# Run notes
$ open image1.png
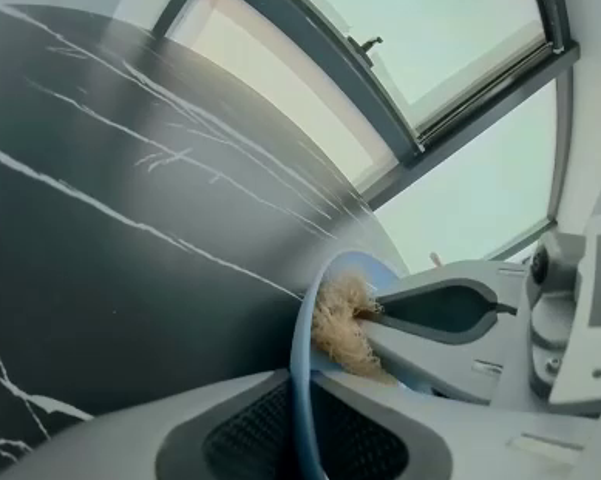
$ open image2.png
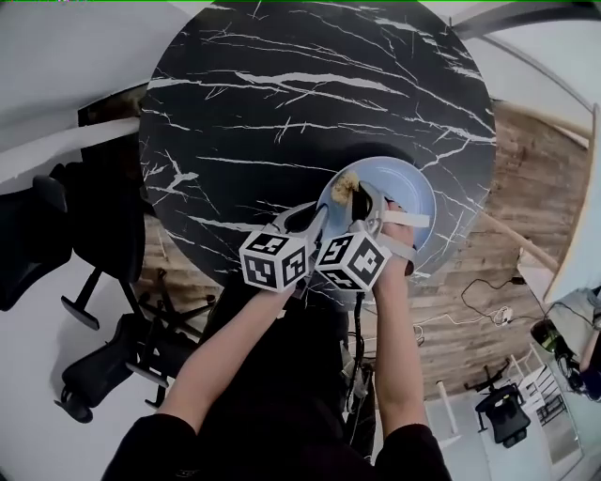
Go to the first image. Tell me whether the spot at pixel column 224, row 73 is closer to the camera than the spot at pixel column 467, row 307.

no

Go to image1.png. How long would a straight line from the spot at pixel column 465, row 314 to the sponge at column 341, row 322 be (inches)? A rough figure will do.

3 in

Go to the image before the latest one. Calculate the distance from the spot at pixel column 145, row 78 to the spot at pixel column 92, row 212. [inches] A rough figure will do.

7 in

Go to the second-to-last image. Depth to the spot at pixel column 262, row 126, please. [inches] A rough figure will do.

12 in

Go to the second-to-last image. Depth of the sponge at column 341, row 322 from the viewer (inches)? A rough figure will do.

5 in

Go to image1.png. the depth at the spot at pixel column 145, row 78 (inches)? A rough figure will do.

7 in

